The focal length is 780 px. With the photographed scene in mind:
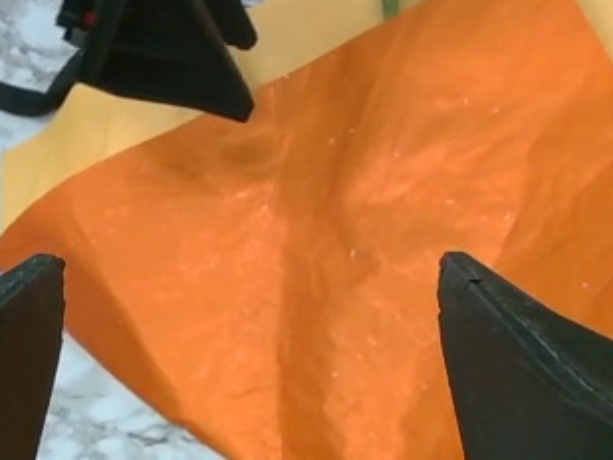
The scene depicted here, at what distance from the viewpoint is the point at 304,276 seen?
426mm

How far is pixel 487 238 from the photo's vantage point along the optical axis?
377 millimetres

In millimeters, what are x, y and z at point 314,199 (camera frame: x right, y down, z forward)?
(4, -17, 433)

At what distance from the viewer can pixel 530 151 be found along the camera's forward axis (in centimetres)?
37.6

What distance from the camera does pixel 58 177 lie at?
1.898ft

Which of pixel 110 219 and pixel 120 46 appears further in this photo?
pixel 110 219

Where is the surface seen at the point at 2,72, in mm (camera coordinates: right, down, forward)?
(-263, -136, 656)

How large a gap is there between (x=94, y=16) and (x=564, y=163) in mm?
222

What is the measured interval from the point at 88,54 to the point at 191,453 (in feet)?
0.788

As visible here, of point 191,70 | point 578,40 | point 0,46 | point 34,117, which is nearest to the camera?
point 191,70

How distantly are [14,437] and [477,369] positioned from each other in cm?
7.3

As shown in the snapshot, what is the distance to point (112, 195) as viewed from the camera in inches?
18.31

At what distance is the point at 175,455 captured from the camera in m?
0.458

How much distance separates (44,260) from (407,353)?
0.264 m

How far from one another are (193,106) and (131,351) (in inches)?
6.40

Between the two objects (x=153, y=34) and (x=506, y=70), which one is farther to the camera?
(x=506, y=70)

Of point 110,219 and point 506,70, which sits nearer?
point 506,70

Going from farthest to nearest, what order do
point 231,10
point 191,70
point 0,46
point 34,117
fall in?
point 0,46
point 34,117
point 231,10
point 191,70

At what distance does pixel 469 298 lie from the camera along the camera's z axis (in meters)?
0.127

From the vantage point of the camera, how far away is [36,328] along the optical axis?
13.2 cm

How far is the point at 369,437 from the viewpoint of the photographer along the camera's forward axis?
0.384m

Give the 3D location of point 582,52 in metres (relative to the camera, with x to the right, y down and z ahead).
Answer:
(0.134, -0.087, 0.378)

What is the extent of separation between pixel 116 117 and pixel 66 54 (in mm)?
101
